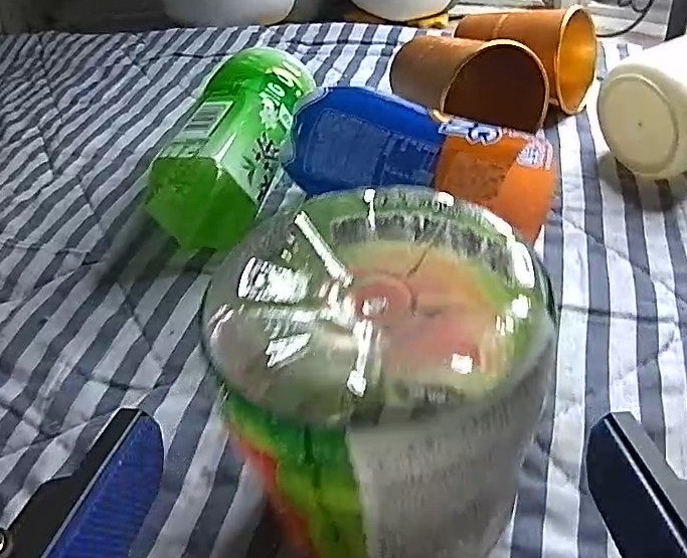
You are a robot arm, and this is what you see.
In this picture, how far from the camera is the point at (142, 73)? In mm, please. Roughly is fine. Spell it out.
five hundred thirty millimetres
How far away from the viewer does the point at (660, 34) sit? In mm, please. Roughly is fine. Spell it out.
five hundred fourteen millimetres
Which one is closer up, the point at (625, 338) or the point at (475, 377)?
the point at (475, 377)
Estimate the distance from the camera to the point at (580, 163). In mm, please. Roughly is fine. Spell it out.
three hundred fifty-one millimetres
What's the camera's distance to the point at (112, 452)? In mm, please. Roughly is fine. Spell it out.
one hundred four millimetres
